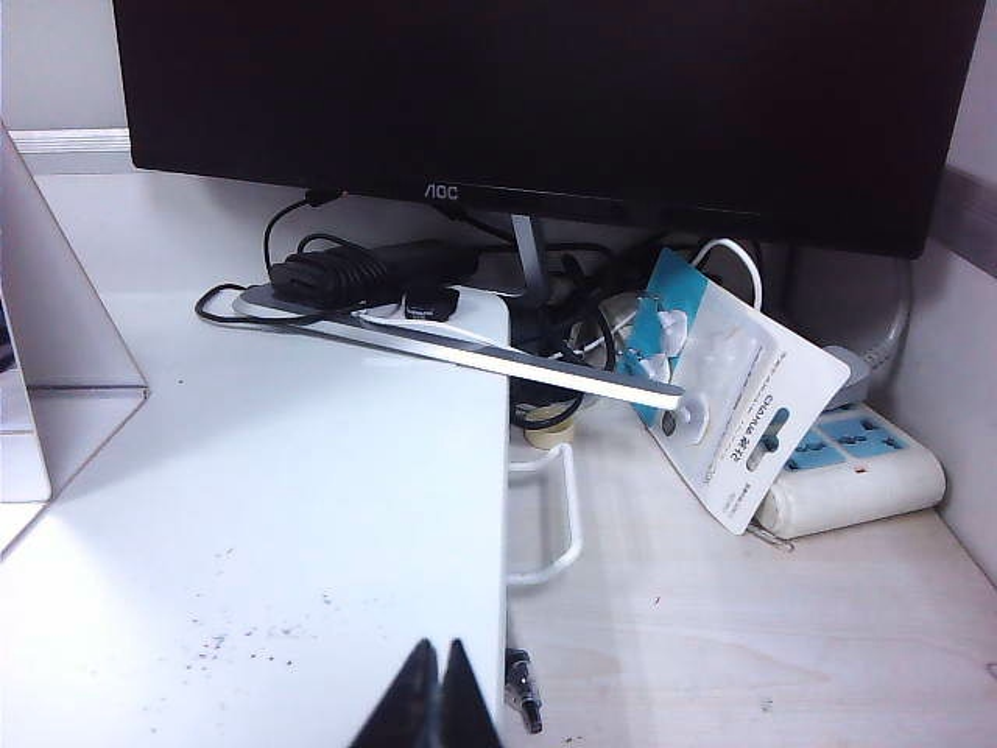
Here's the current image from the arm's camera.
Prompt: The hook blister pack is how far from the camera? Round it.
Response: 15 inches

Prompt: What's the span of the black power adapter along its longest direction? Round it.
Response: 6 inches

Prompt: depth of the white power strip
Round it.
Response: 15 inches

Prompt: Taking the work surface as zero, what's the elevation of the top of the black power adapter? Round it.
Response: 4 inches

